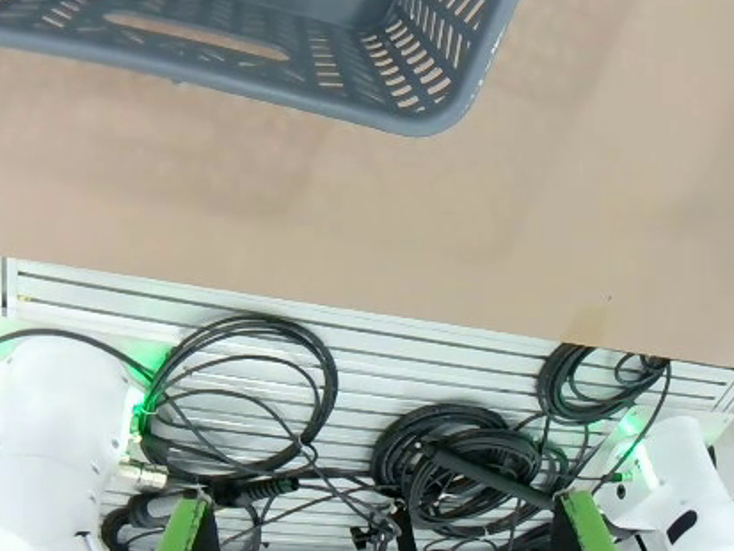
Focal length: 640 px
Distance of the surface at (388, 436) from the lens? ~0.762 metres
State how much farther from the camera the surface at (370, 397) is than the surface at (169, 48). ~0.501 metres
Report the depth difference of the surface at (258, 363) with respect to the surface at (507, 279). ~0.195 metres
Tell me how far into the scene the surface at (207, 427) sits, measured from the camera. ~0.712 metres
